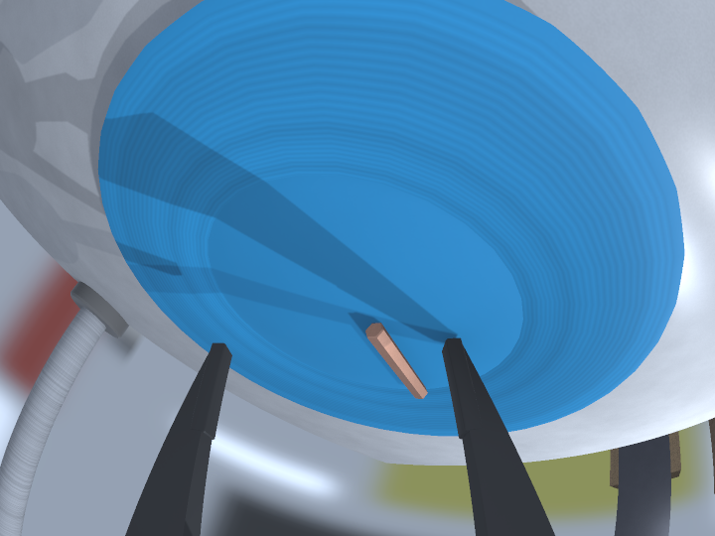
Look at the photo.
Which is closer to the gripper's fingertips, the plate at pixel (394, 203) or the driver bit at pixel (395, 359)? The driver bit
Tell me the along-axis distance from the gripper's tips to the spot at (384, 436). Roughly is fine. 3 cm
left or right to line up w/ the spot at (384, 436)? Right
